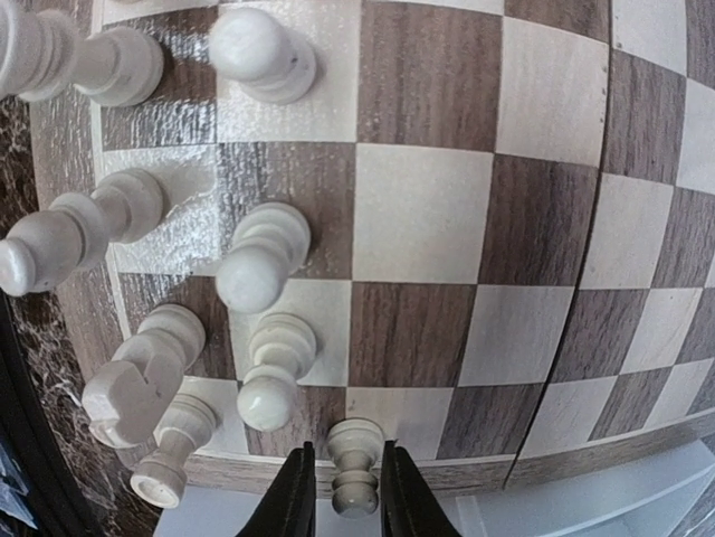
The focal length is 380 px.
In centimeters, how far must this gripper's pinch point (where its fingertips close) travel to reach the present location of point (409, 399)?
2.4

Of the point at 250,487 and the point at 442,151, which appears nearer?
the point at 442,151

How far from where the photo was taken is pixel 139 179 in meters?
0.071

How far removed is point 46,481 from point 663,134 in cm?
33.1

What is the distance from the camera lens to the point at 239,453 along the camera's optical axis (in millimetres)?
108

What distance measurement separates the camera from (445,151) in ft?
0.247

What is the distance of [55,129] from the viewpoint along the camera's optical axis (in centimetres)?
7.1

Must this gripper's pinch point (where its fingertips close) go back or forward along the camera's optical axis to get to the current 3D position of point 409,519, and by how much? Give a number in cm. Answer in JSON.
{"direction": "back", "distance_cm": 3.3}

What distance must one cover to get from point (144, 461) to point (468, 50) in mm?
118

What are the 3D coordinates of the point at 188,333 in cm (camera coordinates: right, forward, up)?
(-3.7, 8.4, -1.5)

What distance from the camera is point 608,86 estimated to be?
6.8 cm

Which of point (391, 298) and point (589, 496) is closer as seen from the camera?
point (391, 298)

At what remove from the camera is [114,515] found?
17.0cm

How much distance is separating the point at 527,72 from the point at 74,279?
123 millimetres

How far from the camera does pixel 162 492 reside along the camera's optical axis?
0.241 feet

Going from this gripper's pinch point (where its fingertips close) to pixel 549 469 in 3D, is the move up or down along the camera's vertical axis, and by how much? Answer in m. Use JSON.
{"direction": "down", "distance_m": 0.022}

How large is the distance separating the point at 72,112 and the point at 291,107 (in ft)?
0.181

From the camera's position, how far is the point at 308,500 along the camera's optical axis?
6.8cm

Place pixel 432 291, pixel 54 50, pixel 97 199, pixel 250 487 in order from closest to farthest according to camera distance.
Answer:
1. pixel 54 50
2. pixel 97 199
3. pixel 432 291
4. pixel 250 487

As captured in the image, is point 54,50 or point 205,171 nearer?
point 54,50

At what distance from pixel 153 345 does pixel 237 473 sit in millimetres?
66

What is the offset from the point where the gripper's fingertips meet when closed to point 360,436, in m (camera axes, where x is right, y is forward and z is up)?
(0.003, 0.003, 0.007)

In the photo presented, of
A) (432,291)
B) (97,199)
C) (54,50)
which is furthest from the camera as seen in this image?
(432,291)

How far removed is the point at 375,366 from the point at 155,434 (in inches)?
2.96

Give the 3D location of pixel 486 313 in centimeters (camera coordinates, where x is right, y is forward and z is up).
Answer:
(3.4, 8.9, -1.1)

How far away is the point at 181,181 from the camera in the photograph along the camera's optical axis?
0.255 ft

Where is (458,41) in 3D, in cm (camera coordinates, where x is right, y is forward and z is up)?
(2.3, 6.7, 4.6)
